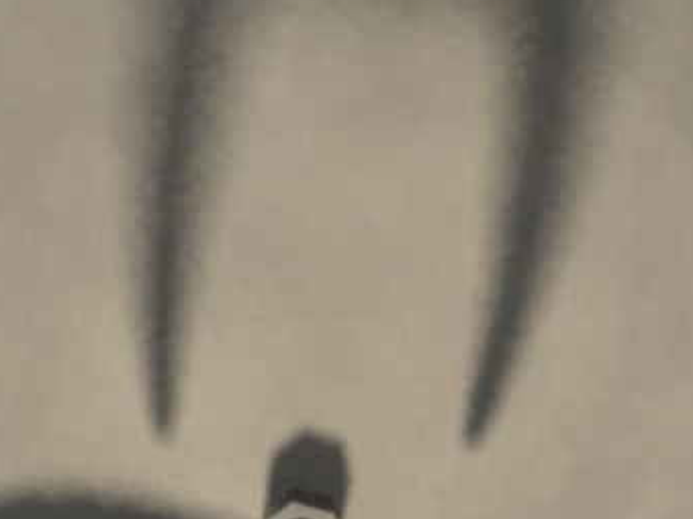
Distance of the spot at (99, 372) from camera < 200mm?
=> yep
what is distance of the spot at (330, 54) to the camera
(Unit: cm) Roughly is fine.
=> It's 13cm away.
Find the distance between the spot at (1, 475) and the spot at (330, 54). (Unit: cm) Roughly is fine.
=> 16cm
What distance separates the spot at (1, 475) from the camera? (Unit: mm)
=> The camera is 108mm from the spot at (1, 475).
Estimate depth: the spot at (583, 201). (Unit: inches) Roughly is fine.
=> Roughly 5in from the viewpoint.
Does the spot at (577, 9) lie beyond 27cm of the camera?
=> nope
